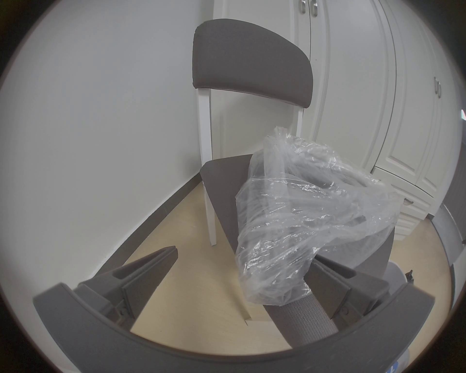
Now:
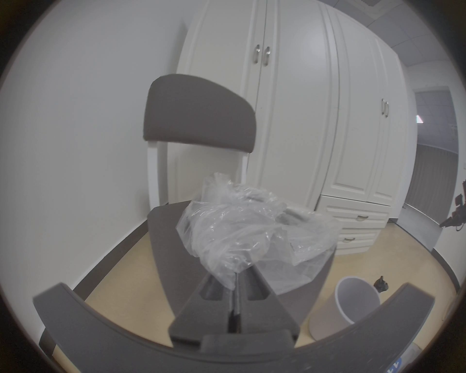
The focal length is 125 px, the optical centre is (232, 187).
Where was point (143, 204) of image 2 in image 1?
[187, 162]
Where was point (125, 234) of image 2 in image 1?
[169, 194]
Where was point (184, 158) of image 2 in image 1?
[230, 114]
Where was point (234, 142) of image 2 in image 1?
[291, 93]
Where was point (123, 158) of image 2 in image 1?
[164, 119]
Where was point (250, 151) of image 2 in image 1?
[307, 106]
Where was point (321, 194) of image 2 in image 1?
[375, 166]
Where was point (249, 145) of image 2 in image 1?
[307, 98]
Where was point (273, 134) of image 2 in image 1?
[331, 90]
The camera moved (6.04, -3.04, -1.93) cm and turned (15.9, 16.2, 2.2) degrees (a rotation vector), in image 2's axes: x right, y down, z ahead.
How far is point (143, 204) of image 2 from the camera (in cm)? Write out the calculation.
Match in image 1: (187, 162)
Lens distortion: too large to triangulate
Estimated depth ≈ 70.2 cm
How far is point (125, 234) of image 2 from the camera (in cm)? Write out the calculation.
Match in image 1: (169, 194)
Lens distortion: too large to triangulate
Estimated depth ≈ 54.7 cm
